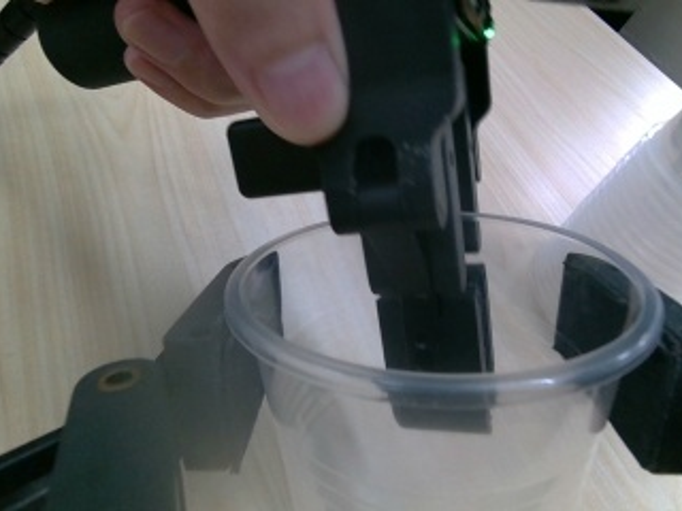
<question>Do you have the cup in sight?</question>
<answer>yes</answer>
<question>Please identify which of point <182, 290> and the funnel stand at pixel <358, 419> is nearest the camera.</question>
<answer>not in frame</answer>
